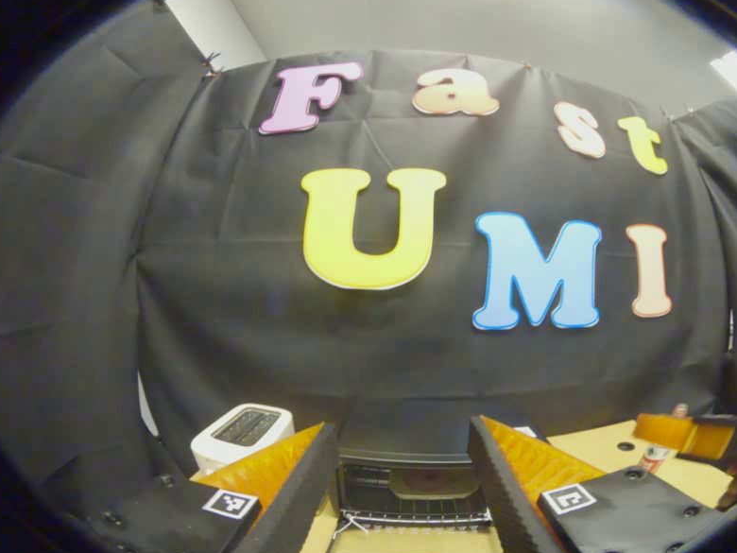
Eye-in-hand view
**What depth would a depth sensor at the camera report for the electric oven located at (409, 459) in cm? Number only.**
34

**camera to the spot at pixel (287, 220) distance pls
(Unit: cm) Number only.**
71

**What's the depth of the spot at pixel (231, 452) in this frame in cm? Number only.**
37

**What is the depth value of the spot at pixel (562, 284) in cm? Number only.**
64

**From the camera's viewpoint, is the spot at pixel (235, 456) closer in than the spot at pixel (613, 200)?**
yes

